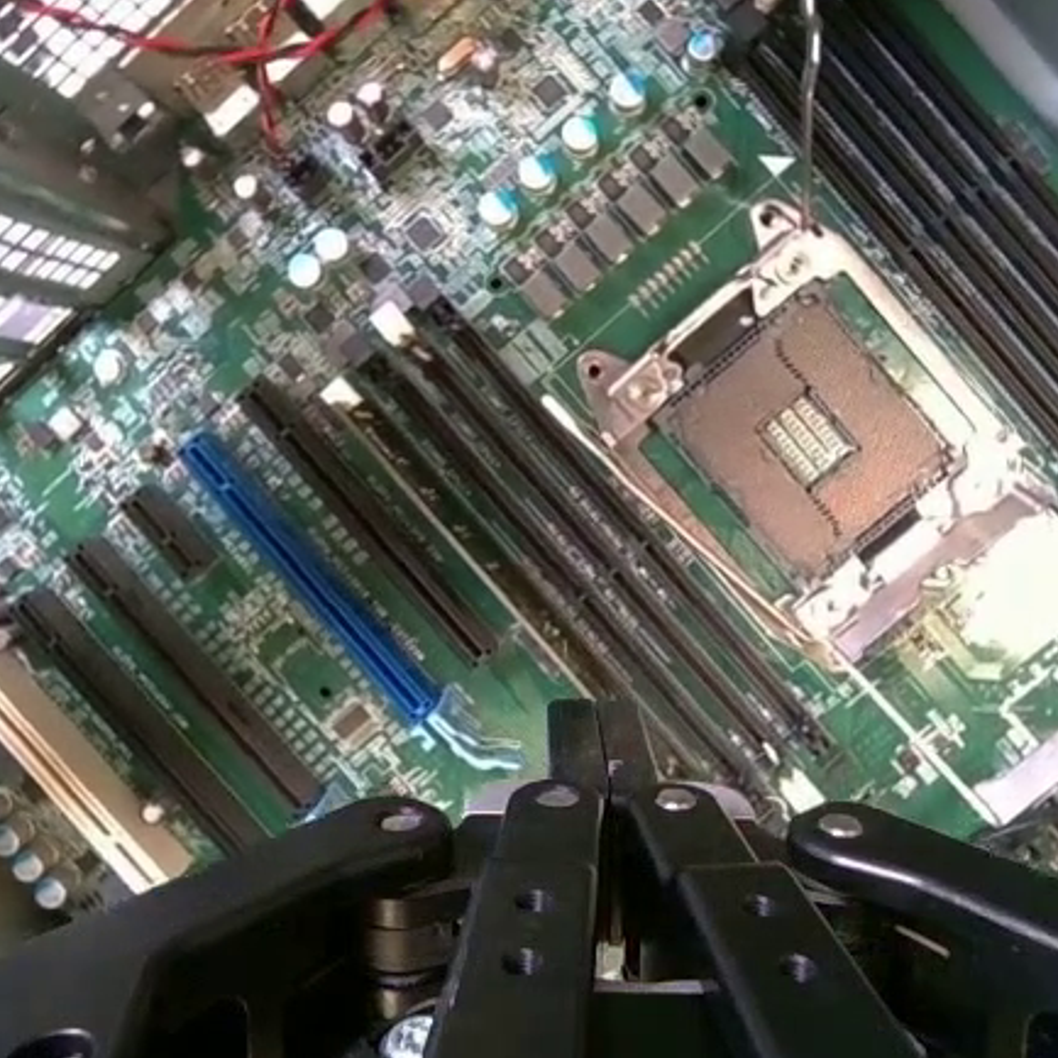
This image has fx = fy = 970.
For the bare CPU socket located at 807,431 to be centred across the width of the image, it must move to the left.
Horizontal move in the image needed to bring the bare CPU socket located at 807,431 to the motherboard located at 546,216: left.
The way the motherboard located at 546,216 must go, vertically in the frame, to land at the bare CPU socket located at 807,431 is down.
